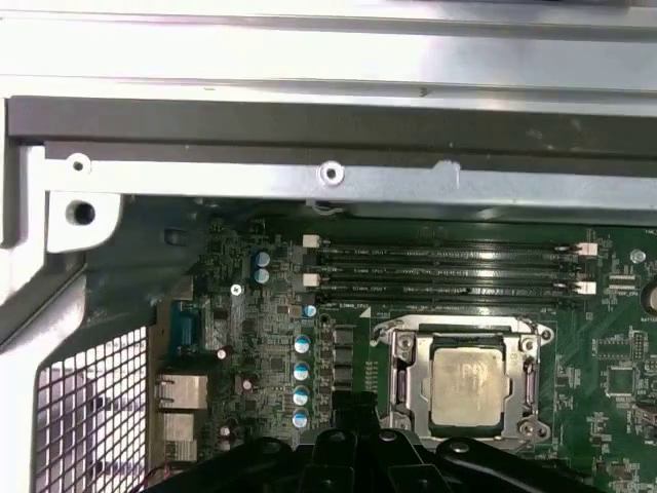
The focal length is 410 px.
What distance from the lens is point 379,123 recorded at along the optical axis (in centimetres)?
7.9

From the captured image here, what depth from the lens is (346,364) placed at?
0.226 m

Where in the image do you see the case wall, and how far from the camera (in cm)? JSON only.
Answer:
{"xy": [329, 134], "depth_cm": 7.9}

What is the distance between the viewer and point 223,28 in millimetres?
252

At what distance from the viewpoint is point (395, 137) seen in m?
0.079

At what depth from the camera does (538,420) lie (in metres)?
0.231

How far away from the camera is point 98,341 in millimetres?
149

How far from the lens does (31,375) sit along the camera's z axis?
0.313ft

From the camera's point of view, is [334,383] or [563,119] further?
[334,383]

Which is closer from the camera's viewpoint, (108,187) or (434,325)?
(108,187)

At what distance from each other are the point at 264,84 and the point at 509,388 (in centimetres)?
23.2

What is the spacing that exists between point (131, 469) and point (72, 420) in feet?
0.195

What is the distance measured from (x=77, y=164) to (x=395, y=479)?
9.5cm

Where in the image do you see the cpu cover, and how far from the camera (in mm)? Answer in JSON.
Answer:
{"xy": [462, 332], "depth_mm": 227}

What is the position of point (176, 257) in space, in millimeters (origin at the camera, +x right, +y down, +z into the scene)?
(-58, 2, 157)

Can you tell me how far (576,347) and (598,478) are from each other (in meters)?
0.076

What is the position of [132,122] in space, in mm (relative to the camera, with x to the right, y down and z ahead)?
(-37, -25, 78)

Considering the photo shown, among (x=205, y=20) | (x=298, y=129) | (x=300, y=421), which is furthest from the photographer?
(x=205, y=20)

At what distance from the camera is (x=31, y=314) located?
9.3 cm
